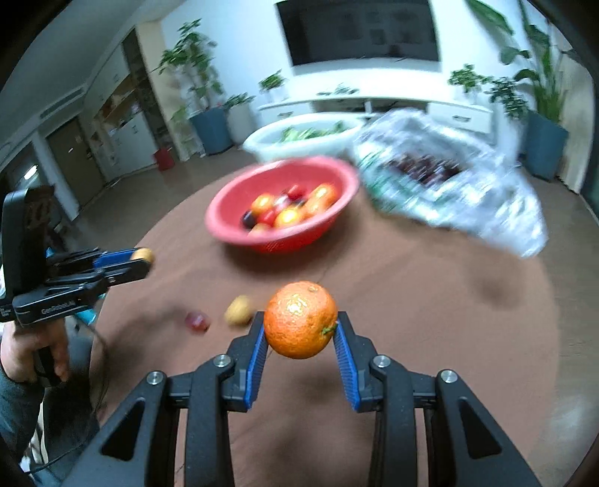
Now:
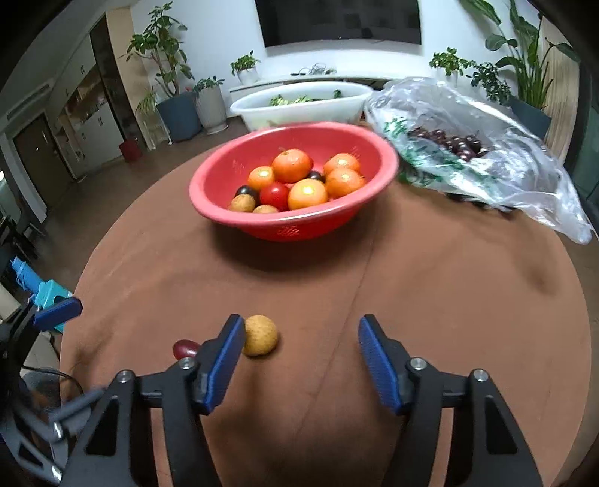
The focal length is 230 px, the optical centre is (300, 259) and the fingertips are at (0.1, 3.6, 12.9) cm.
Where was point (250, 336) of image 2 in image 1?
[231, 311]
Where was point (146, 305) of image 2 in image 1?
[171, 292]
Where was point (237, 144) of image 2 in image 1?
[246, 177]
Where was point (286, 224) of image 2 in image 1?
[270, 241]
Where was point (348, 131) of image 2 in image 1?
[328, 168]
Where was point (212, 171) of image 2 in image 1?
[225, 199]
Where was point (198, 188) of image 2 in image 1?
[213, 212]
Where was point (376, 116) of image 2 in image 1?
[355, 152]
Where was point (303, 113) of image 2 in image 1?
[302, 149]
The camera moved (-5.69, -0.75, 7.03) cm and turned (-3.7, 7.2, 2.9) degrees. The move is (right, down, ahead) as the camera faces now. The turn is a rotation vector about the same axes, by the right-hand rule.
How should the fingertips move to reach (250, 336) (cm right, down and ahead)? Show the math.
In image 1: (231, 311)
Lens distortion: small
With the camera's turn undone = (231, 311) rotated by (3.7, -7.2, -2.9) degrees = (202, 302)
Shift in x = 202 − 250 = -48 px
Pixels from centre = 202 − 300 = -98 px
Depth = (focal length × move right − pixels from centre × move ahead) / shift = (230 × (-5.69) − (-98) × 7.03) / (-48) = (-1308.7 − (-688.94)) / (-48) = -619.76 / (-48) = 12.9 cm
Right of the camera ≈ -3.0 cm
Down from the camera ≈ 4.6 cm
From the fingertips = (right, down, depth) − fingertips = (-3.0, 4.6, 12.9) − (0.1, 3.6, 12.9) = (-3.1, 1.0, 0.0) cm
Between the fingers? maybe
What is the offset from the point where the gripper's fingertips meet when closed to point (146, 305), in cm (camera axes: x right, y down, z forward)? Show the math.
In image 1: (171, 292)
Lens distortion: too large to triangulate
Depth ≈ 17.8 cm
Right of the camera ≈ -14.5 cm
Down from the camera ≈ 4.3 cm
From the fingertips = (right, down, depth) − fingertips = (-14.5, 4.3, 17.8) − (0.1, 3.6, 12.9) = (-14.6, 0.7, 4.9) cm
Between the fingers? no
